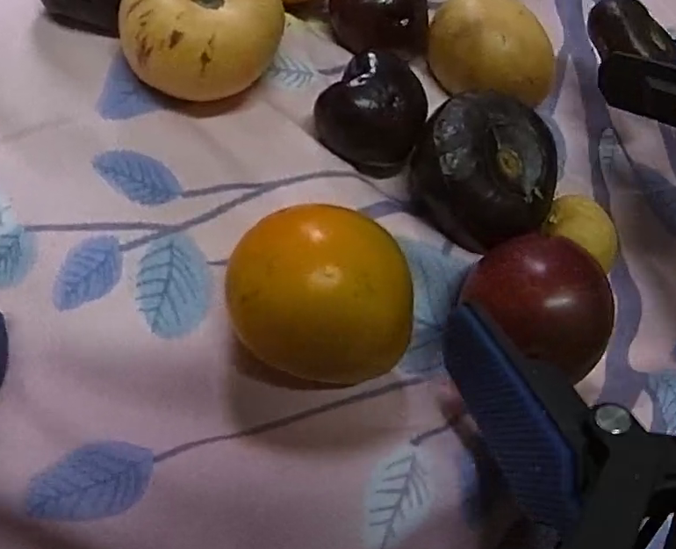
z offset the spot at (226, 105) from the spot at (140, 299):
0.9 inches.
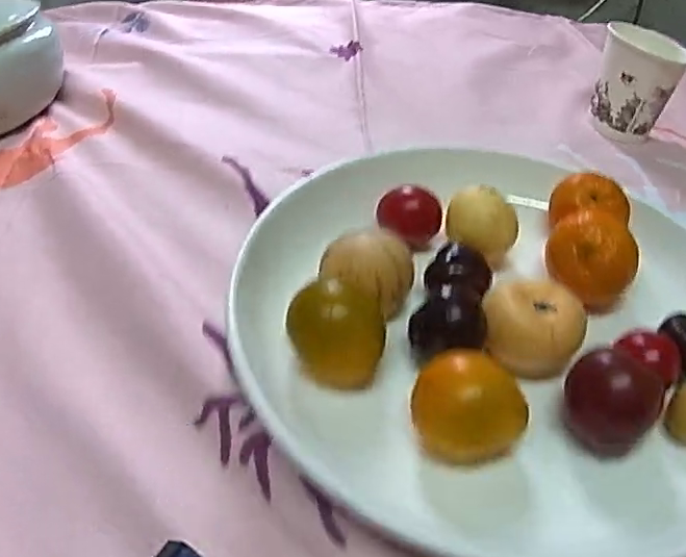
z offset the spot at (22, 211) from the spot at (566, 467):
4.7 inches.
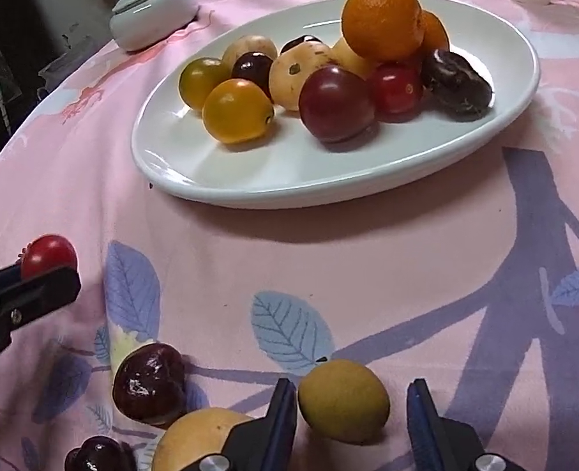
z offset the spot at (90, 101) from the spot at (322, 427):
12.7 inches.
